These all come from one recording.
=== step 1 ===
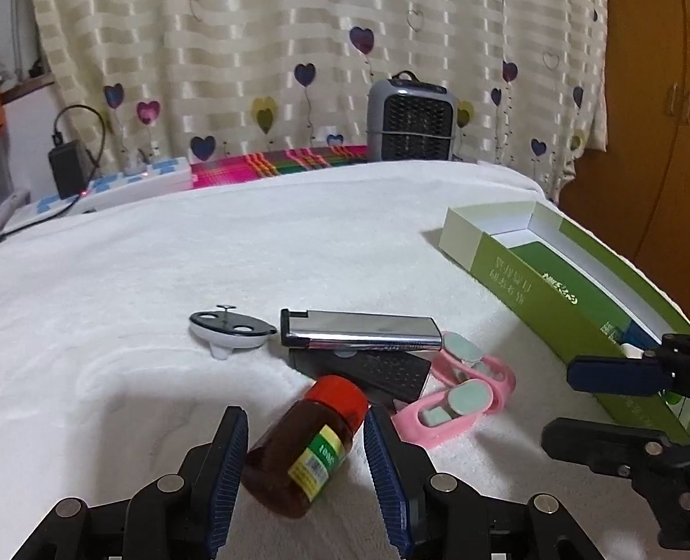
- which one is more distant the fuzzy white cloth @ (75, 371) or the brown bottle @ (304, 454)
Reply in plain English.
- The more distant is the fuzzy white cloth.
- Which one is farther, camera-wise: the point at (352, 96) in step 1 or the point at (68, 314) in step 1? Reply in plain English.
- Probably the point at (352, 96) in step 1.
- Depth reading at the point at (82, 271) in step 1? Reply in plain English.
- The point at (82, 271) in step 1 sits about 21.8 cm away.
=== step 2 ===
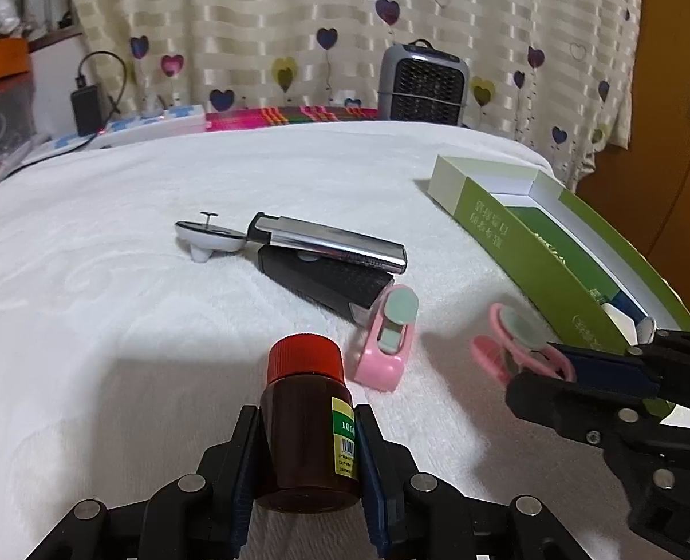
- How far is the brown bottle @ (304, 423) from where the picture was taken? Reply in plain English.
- Somewhere near 9.1 cm.
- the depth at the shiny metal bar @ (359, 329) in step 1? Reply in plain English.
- Maybe 16.0 cm.
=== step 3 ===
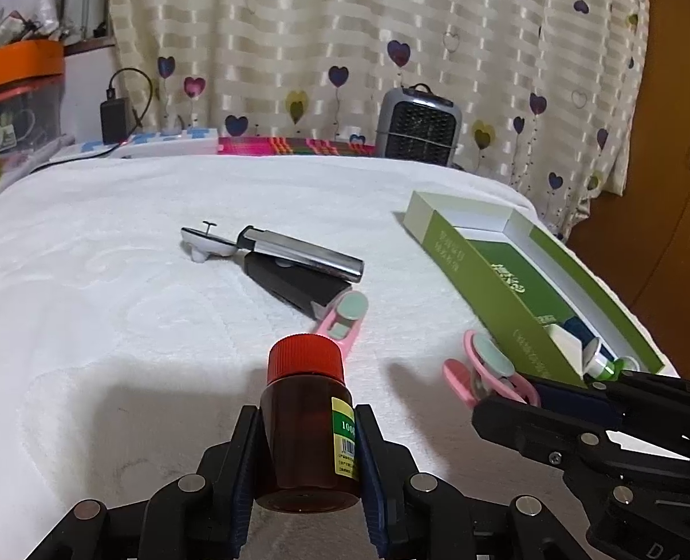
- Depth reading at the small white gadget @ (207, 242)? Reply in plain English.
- It's about 21.7 cm away.
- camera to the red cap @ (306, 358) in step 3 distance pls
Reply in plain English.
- Roughly 11.1 cm.
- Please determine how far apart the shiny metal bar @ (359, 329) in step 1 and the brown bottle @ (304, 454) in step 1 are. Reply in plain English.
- Close to 6.7 cm.
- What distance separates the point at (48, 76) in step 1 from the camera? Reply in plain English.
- Looks like 39.3 cm.
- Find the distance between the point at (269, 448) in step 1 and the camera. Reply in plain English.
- 10.6 cm, roughly.
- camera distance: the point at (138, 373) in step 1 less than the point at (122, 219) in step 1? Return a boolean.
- true
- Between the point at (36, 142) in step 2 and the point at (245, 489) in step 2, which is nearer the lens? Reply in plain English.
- The point at (245, 489) in step 2 is nearer.
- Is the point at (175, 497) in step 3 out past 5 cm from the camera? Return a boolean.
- true
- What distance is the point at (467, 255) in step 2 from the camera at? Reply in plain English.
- About 23.1 cm.
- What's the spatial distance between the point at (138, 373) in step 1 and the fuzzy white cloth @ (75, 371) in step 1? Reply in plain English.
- I'd say 4.2 cm.
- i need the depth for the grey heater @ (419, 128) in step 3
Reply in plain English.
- Looks like 46.4 cm.
